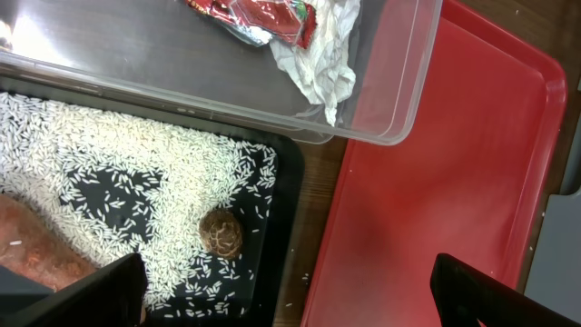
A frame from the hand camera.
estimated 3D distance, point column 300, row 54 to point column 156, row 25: 11.7 cm
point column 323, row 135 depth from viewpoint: 28.5 cm
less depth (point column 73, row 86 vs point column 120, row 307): point column 120, row 307
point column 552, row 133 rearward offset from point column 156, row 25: 15.5 cm
